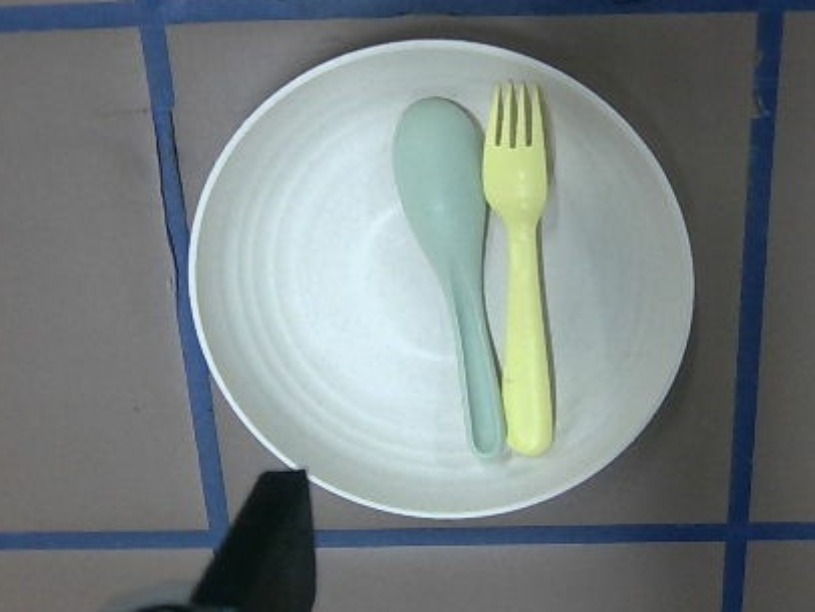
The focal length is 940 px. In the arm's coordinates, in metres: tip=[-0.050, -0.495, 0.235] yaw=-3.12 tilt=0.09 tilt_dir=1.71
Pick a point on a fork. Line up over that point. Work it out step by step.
Fork: pixel (516, 135)
Going straight down, the gripper lands at: (552, 190)
Gap right in the picture ≈ -0.014 m
Gap up in the picture ≈ 0.023 m
Picture right, in the arm's axes = (cos(yaw), sin(yaw)) = (cos(-3.12), sin(-3.12)) = (-1.000, -0.022)
Picture up, in the arm's axes = (-sin(yaw), cos(yaw)) = (0.022, -1.000)
Move = gap right · picture right + gap up · picture up = -0.014 · (-1.000, -0.022) + 0.023 · (0.022, -1.000) = (0.015, -0.023) m
Goal = tip + move = (-0.050, -0.495) + (0.015, -0.023) = (-0.035, -0.518) m
Distance to move = √(0.015² + (-0.023)²) = 0.027 m
Already lined up (within 0.02 m)? 0.027 ≥ 0.02, so no
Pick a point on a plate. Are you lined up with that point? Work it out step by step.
Plate: pixel (322, 314)
Going straight down, the gripper lands at: (552, 190)
Gap right in the picture ≈ -0.098 m
Gap up in the picture ≈ -0.054 m
Picture right, in the arm's axes = (cos(yaw), sin(yaw)) = (cos(-3.12), sin(-3.12)) = (-1.000, -0.022)
Picture up, in the arm's axes = (-sin(yaw), cos(yaw)) = (0.022, -1.000)
Move = gap right · picture right + gap up · picture up = -0.098 · (-1.000, -0.022) + (-0.054) · (0.022, -1.000) = (0.097, 0.056) m
Goal = tip + move = (-0.050, -0.495) + (0.097, 0.056) = (0.047, -0.439) m
Distance to move = √(0.097² + 0.056²) = 0.112 m
Lined up (within 0.02 m)? 0.112 ≥ 0.02, so no
